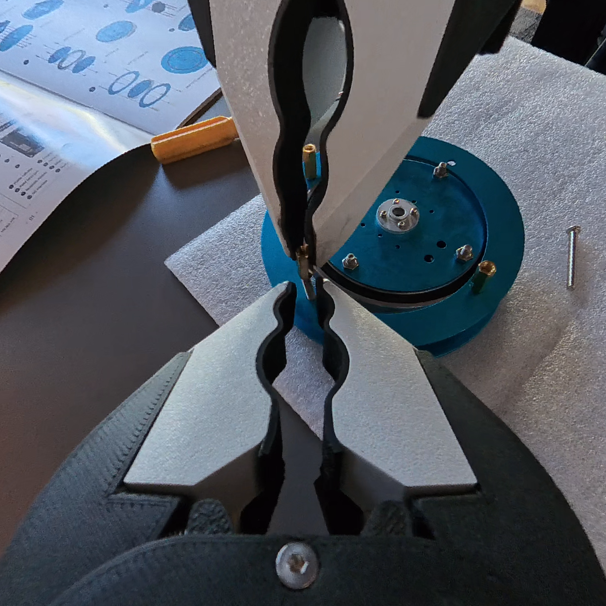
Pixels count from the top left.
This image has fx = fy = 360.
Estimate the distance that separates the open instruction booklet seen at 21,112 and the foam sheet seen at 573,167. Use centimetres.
37.0 cm

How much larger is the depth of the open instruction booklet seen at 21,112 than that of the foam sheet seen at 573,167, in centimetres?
5.7 cm

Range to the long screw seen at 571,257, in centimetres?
17.5 cm

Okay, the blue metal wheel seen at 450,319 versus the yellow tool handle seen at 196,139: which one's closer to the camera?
The blue metal wheel

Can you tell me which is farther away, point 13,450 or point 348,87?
Point 13,450

